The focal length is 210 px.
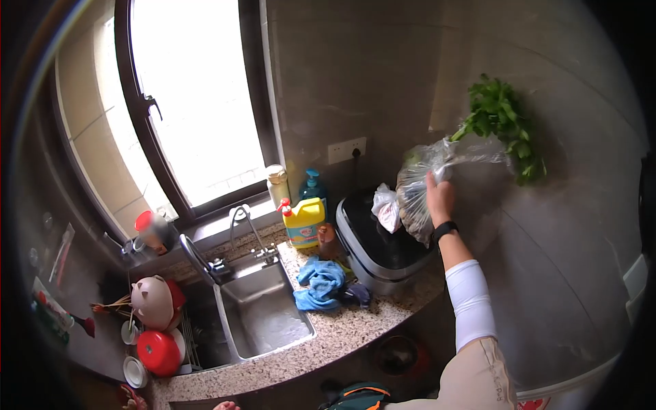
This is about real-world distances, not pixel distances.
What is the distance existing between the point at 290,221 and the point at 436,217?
483 mm

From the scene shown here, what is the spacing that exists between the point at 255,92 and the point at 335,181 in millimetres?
462

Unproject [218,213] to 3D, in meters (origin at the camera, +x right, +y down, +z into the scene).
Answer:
(-0.519, 0.030, 0.828)

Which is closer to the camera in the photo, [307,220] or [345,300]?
[345,300]

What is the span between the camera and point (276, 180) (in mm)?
756

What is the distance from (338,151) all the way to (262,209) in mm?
395

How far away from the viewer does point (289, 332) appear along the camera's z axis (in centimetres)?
77.8

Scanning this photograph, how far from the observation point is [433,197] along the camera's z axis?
0.443 m

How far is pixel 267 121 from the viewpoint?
699 mm

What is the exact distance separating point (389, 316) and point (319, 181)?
568mm

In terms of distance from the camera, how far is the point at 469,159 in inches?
15.61

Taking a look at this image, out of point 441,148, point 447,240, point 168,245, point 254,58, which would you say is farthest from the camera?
point 168,245

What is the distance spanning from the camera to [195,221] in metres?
0.807

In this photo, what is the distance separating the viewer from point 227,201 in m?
0.825

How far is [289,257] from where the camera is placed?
0.817 metres

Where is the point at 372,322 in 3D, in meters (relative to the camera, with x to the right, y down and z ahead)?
(0.123, 0.387, 0.616)

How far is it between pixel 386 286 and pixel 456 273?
0.322 metres

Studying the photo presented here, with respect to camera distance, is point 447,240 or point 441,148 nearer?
point 447,240

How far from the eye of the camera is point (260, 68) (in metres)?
0.553

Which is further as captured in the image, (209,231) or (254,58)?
(209,231)

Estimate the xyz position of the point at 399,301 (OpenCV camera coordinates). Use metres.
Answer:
(0.226, 0.337, 0.661)

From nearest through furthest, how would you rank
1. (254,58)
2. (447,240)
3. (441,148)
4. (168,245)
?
1. (447,240)
2. (441,148)
3. (254,58)
4. (168,245)

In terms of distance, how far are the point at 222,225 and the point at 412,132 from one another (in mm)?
970
